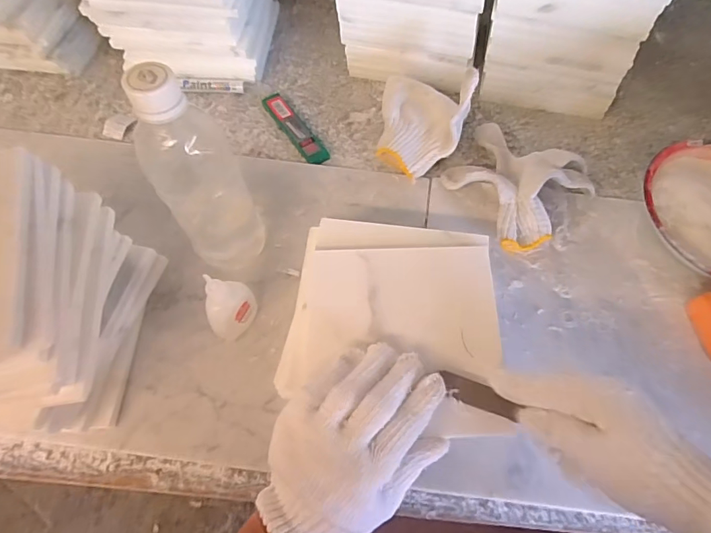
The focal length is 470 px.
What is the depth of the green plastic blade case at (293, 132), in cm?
54.3
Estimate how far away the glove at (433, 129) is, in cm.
48.9
